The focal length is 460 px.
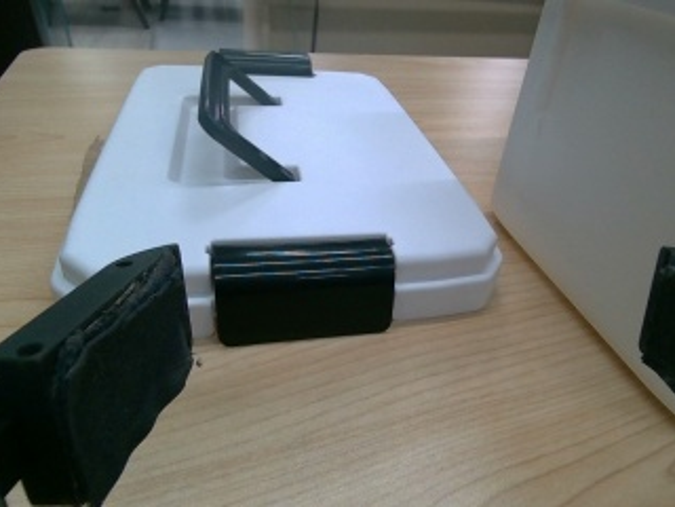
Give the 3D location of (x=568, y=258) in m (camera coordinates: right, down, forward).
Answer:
(0.103, 0.002, 0.198)

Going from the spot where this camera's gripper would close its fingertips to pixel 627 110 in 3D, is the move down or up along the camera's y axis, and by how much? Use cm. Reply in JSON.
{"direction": "up", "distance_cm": 6.0}

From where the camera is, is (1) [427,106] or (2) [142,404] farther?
(1) [427,106]

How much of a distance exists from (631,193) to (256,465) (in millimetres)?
161

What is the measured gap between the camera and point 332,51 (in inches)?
58.74

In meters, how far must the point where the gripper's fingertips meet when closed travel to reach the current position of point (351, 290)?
0.060

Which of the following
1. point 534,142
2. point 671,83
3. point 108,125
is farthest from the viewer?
point 108,125

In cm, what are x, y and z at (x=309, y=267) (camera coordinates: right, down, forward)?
(-1.0, 0.5, 17.0)

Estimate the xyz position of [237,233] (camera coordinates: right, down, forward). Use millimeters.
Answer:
(-38, -8, 179)

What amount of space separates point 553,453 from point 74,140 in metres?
0.303

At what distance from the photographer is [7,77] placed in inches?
14.11

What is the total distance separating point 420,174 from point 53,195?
18.6 cm

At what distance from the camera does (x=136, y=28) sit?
278.8 centimetres

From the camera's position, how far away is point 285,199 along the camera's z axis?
0.660ft

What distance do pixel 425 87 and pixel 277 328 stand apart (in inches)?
13.23

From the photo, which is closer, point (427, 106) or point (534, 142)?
point (534, 142)

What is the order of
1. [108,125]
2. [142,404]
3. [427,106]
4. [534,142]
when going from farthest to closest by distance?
[427,106] > [108,125] > [534,142] > [142,404]

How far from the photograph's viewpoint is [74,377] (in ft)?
0.206

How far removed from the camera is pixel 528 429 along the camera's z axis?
15.1cm

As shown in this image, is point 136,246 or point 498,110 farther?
point 498,110

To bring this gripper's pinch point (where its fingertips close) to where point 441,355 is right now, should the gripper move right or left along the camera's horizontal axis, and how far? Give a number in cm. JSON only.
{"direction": "right", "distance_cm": 2.3}

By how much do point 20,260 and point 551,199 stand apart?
0.761 feet

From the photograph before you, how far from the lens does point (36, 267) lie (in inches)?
7.75

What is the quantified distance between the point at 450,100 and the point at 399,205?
0.247 metres

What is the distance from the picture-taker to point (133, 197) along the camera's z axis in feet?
0.637

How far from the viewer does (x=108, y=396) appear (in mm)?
70

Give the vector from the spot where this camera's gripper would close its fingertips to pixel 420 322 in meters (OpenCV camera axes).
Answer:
(0.018, 0.021, 0.075)
